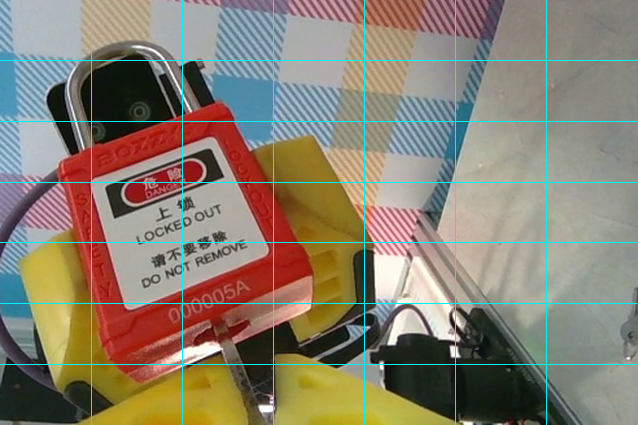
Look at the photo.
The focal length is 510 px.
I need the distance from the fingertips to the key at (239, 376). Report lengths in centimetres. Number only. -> 1.3
